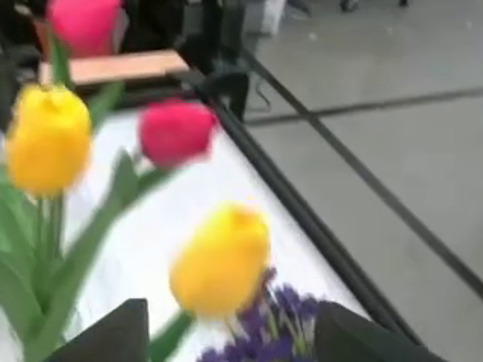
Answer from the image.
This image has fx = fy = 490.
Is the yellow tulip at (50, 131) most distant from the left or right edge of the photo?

Right.

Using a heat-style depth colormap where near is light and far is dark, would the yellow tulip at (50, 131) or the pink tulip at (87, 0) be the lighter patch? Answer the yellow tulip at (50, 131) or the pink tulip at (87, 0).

The yellow tulip.

